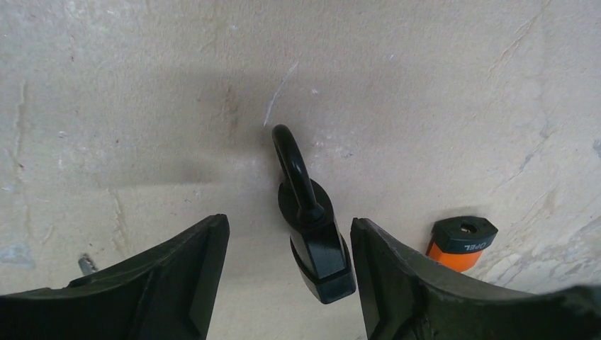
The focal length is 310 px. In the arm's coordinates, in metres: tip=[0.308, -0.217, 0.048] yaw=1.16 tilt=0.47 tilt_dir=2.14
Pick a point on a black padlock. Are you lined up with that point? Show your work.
Black padlock: pixel (318, 244)
Going straight down, the gripper lands at: (288, 222)
Error right in the picture ≈ 0.011 m
Error up in the picture ≈ -0.005 m
Picture right, in the arm's axes = (cos(yaw), sin(yaw)) = (cos(1.16), sin(1.16)) = (0.399, 0.917)
Picture up, in the arm's axes = (-sin(yaw), cos(yaw)) = (-0.917, 0.399)
Move = error right · picture right + error up · picture up = 0.011 · (0.399, 0.917) + (-0.005) · (-0.917, 0.399) = (0.009, 0.008) m
Target = tip + move = (0.308, -0.217) + (0.009, 0.008) = (0.317, -0.209) m
Length of the move = √(0.009² + 0.008²) = 0.012 m
Lined up (within 0.02 m)? 0.012 < 0.02, so yes
